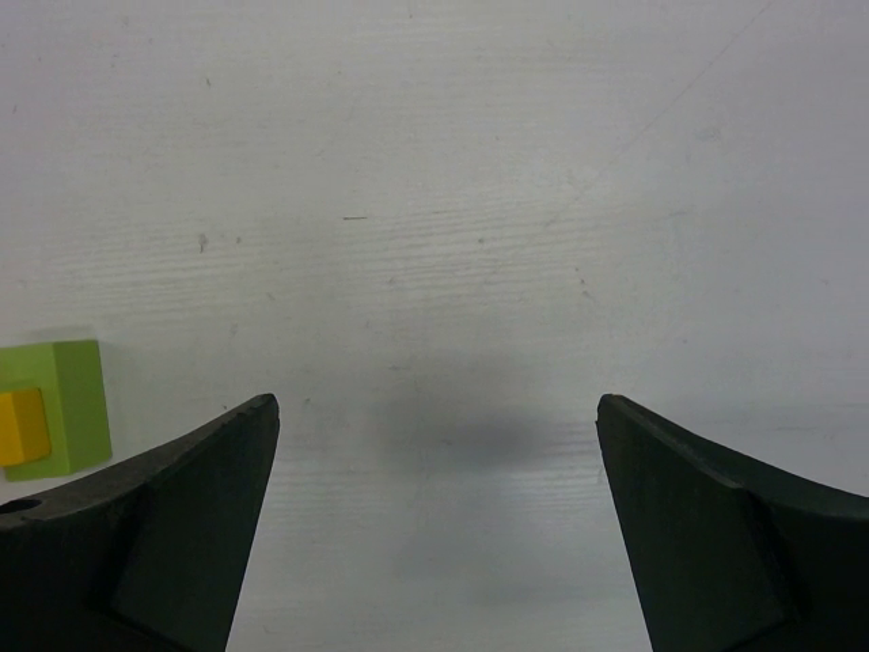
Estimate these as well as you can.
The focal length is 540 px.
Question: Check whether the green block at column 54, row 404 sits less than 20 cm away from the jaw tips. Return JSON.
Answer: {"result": true}

